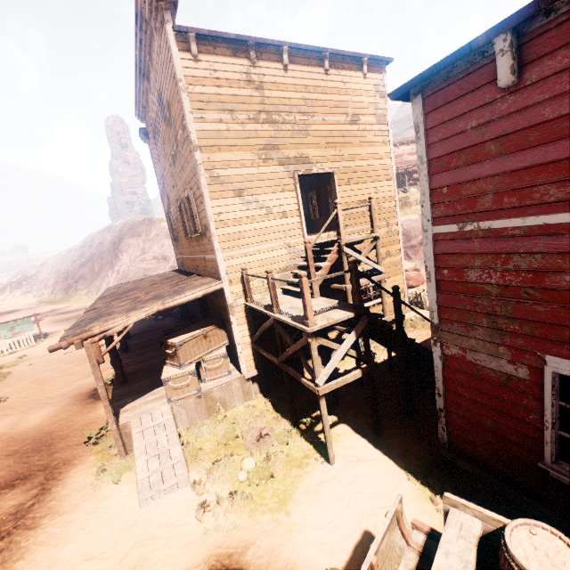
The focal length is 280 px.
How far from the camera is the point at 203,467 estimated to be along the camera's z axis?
6867mm

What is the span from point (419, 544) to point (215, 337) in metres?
7.41

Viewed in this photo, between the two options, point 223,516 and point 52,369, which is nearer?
point 223,516

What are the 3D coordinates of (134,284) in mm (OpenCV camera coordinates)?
(-8516, -25, 16078)

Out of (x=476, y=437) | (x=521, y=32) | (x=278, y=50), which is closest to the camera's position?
(x=521, y=32)

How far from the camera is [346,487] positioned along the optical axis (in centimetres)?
594

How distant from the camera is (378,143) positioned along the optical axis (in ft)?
37.2

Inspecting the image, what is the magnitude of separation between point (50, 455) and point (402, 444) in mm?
10234

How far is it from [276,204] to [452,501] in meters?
8.39

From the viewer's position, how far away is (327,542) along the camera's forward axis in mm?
4992

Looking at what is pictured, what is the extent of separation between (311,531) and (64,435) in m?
9.10

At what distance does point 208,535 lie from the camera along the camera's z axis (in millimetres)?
5480

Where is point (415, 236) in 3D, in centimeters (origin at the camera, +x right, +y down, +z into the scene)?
(1152, -429, 2517)

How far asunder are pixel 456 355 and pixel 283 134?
27.1ft

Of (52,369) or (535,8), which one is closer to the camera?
(535,8)

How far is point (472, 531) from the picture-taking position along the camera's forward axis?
342 cm

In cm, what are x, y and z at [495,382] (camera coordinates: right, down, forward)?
(310, 143, 419)

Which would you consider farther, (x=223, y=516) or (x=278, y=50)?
(x=278, y=50)

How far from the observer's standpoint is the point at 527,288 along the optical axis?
3.58 m

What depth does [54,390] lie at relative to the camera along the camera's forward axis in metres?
13.3

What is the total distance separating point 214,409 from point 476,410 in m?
7.28

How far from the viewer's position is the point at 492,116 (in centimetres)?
347

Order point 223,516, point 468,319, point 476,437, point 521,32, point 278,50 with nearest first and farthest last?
point 521,32, point 468,319, point 476,437, point 223,516, point 278,50
